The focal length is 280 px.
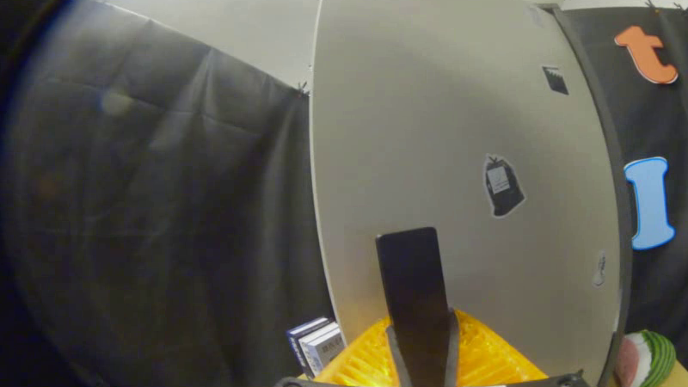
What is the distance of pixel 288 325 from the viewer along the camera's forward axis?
917mm

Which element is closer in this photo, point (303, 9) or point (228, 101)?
point (228, 101)

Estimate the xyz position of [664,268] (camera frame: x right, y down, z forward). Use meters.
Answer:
(0.798, 0.239, 0.338)

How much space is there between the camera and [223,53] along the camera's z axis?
879 millimetres

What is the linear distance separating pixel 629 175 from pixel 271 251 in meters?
1.148

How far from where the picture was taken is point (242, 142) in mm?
964

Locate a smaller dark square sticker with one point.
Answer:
(555,81)

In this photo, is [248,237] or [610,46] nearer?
[610,46]

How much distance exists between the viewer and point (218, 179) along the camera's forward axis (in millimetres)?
862

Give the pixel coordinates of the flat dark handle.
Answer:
(414, 302)

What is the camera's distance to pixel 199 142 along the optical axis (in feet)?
2.652

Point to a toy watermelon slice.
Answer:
(644, 362)

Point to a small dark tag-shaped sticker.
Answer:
[503, 184]

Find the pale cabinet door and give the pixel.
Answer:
[462, 134]

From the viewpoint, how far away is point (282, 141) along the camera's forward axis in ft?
3.748

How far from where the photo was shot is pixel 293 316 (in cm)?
95.4

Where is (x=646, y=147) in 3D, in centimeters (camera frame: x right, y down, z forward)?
(73.2, -14.8, 38.7)

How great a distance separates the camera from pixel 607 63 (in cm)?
43.5

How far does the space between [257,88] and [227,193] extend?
49.5 cm

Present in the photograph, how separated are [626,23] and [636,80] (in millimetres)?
255

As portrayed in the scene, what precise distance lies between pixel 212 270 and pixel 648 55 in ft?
4.865

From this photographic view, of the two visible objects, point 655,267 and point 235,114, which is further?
point 235,114
